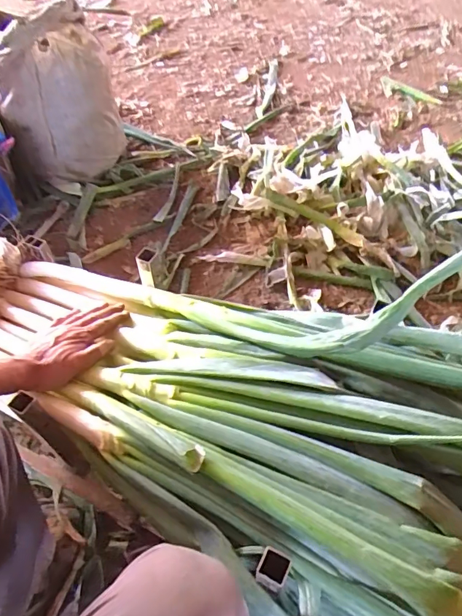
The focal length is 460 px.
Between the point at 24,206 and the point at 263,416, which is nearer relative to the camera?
the point at 263,416

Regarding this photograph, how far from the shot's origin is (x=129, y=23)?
218.4 centimetres

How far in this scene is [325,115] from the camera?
5.351ft

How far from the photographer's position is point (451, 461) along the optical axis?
464mm

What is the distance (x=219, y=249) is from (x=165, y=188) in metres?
0.32

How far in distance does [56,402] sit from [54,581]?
1.177 feet

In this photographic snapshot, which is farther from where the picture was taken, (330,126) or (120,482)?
(330,126)

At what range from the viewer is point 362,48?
210.9 cm

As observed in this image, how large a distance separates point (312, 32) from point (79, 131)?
1.30 metres

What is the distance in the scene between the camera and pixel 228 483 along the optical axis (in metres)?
0.46

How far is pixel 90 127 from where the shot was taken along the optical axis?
54.02 inches

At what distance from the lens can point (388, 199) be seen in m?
1.30

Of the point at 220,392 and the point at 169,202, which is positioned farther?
the point at 169,202

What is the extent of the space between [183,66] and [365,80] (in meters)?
0.78

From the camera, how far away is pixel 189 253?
124.3 cm

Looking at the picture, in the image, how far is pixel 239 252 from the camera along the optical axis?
4.049 ft

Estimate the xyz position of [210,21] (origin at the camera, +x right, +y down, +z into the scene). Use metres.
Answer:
(-0.093, -1.285, 2.083)

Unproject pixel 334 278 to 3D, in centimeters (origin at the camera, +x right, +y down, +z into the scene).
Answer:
(26.0, -7.4, 116.2)

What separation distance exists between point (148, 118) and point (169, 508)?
1471 mm

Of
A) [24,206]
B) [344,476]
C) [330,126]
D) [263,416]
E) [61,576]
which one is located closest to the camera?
[344,476]

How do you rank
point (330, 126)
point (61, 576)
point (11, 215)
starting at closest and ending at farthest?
1. point (61, 576)
2. point (11, 215)
3. point (330, 126)

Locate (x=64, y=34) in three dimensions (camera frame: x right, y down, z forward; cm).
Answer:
(-42.5, -69.6, 117.5)

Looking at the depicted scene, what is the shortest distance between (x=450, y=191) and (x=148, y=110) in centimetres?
108.5
